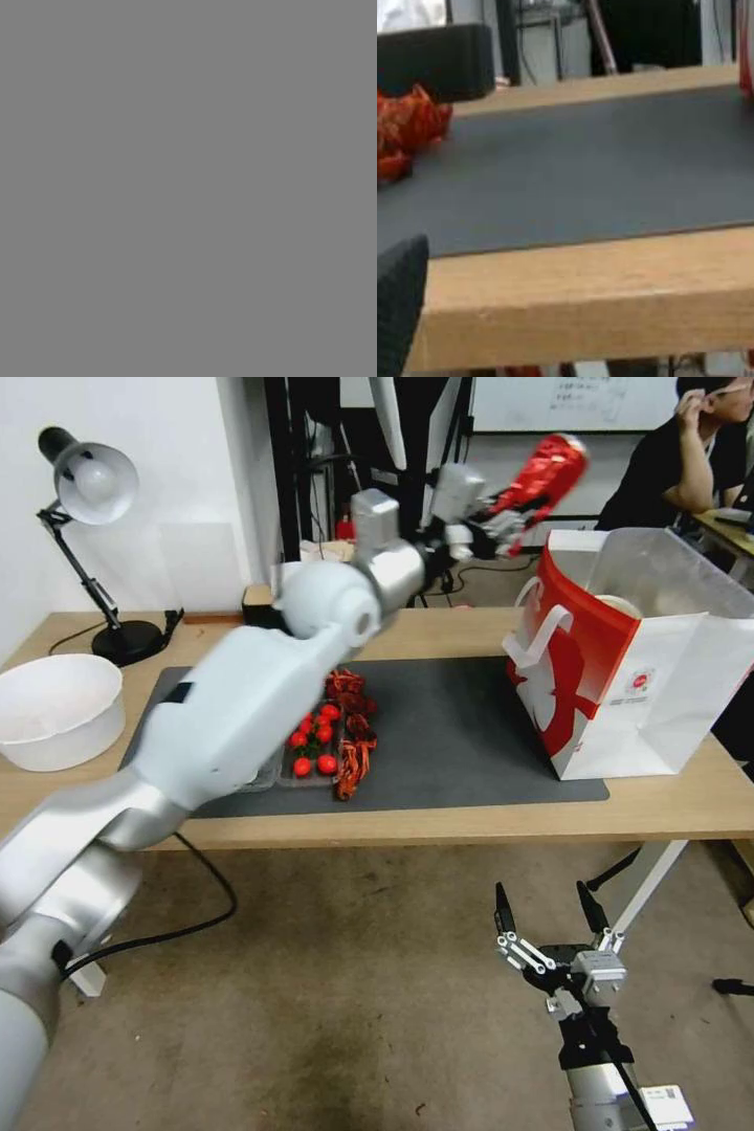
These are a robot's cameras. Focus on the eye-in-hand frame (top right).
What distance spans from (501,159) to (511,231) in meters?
0.156

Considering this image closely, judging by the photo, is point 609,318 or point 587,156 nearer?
point 609,318

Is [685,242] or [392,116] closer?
[685,242]

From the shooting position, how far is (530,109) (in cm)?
66.6

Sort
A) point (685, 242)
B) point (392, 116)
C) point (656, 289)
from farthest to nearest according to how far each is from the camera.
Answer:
point (392, 116) → point (685, 242) → point (656, 289)

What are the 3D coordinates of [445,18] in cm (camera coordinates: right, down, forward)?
(-16.8, -17.9, 84.3)

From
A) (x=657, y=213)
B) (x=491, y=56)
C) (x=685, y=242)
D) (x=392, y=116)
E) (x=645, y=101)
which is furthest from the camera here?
(x=491, y=56)

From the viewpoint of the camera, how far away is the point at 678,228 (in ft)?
0.916

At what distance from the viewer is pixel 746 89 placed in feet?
1.863

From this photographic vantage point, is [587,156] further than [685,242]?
Yes

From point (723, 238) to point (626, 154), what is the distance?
0.556 feet

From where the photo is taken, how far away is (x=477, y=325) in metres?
0.239

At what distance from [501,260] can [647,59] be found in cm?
266.7

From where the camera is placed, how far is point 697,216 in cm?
28.9

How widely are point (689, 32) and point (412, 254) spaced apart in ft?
9.098

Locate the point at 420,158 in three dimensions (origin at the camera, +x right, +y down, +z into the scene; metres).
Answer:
(-0.120, -0.018, 0.494)

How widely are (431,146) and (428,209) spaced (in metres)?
0.183

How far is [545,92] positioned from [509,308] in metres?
0.596

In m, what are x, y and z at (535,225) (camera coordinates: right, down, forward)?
(-0.016, 0.016, 0.313)

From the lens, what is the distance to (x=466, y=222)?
0.332 m

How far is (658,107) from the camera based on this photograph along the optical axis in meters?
0.581

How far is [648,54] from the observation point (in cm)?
284.8

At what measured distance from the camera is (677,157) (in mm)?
398
